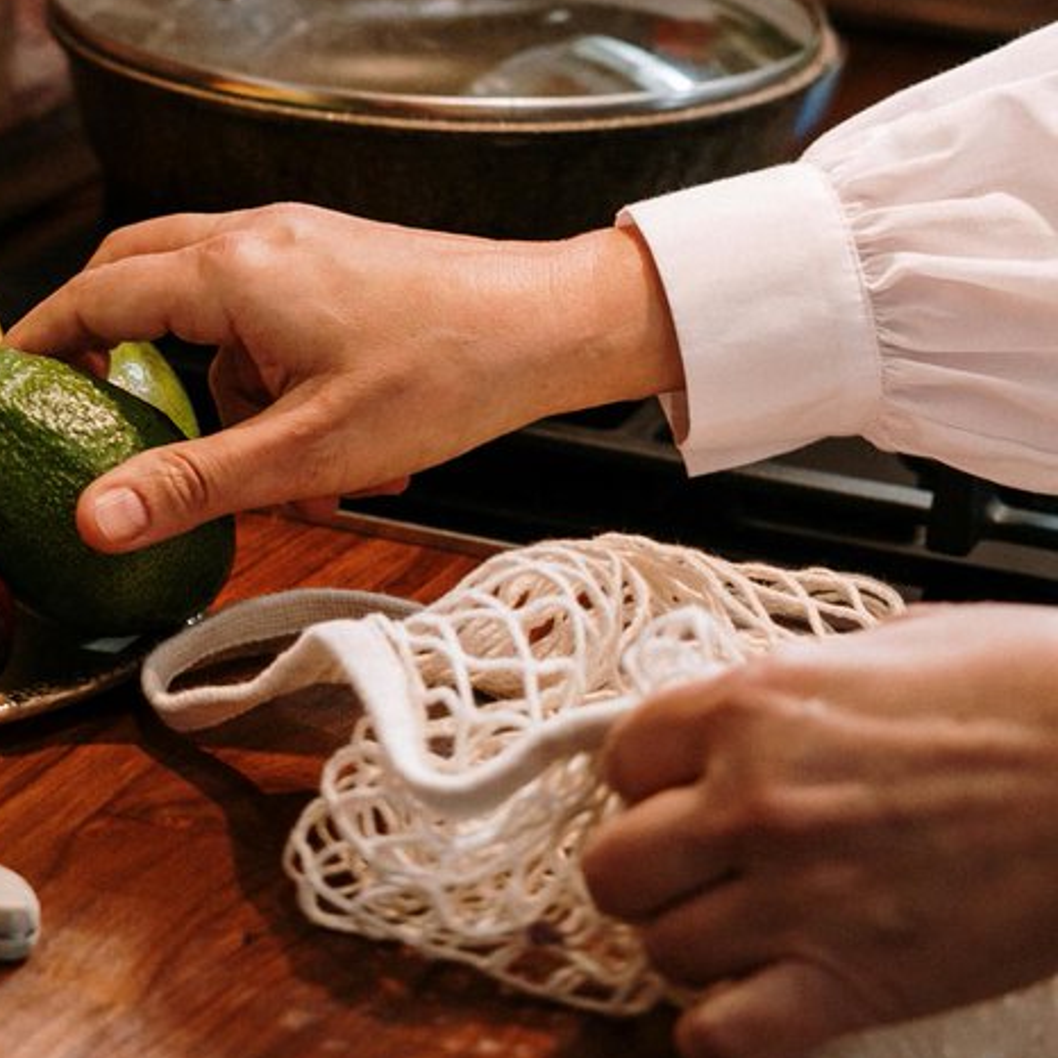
Which one is less deep in the scene, the dark cooking pot or the green avocado at (37,477)?
Options: the green avocado | the dark cooking pot
Answer:
the green avocado
Estimate the distance between the camera and the spot at pixel (212,1004).
Options: 1.11 m | 2.16 m
Answer:
1.11 m
How far into the scene is the spot at pixel (248,157), counting from the camera?
Options: 1.43 m | 0.39 m | 0.75 m
Answer:
1.43 m
Find the distance between the spot at pixel (169,91) and the camera.
Options: 3.88 m | 2.36 m | 1.43 m | 0.87 m
Answer:
1.43 m
Camera distance of the spot at pixel (112,321)?
Options: 1.29 m | 2.05 m | 3.27 m
Answer:
1.29 m
How far is it from the dark cooking pot at (427,57) over to the green avocado at (37,477)?
Options: 0.30 m | 0.14 m | 0.07 m
Answer:
0.30 m
